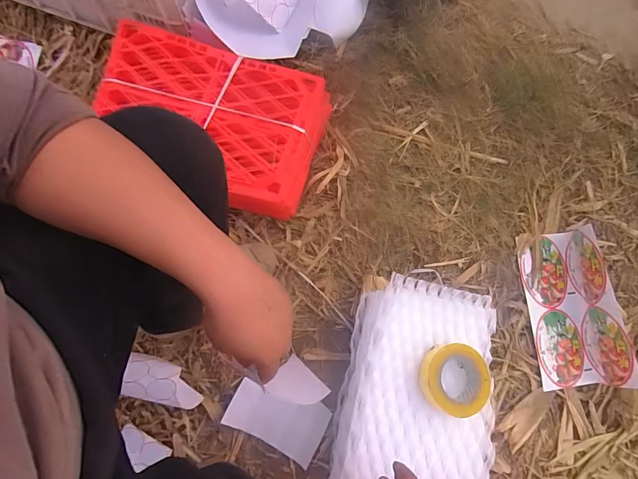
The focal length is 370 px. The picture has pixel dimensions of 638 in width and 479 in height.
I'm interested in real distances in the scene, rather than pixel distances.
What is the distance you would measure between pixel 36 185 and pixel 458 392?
0.678 m

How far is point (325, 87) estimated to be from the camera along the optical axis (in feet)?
2.684

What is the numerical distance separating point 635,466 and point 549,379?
9.78 inches

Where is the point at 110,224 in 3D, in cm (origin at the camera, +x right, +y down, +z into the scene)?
(-17.1, -1.2, 33.3)

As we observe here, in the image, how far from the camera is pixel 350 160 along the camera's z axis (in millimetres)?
839

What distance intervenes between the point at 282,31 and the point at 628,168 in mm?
865

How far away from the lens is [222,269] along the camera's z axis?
0.360 metres

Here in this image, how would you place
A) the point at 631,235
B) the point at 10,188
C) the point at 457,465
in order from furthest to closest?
the point at 631,235 > the point at 457,465 > the point at 10,188

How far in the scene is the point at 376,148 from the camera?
0.848m

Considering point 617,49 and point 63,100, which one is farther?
point 617,49

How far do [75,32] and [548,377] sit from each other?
1271 millimetres

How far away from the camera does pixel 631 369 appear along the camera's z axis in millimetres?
664

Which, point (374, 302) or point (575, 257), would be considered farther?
point (575, 257)

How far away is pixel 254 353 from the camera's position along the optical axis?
382 mm

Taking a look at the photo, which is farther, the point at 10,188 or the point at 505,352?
the point at 505,352

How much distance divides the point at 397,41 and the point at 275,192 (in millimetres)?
491

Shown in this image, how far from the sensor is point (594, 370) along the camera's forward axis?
0.740 metres

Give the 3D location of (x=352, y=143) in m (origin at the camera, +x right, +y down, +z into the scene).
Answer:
(0.081, -0.222, 0.857)

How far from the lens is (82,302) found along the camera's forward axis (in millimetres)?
390

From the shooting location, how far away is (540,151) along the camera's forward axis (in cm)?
82.4

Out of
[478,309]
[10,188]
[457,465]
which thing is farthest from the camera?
[478,309]

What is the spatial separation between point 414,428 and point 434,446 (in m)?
0.046

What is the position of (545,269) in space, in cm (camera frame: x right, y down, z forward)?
(51.0, 6.8, 78.4)
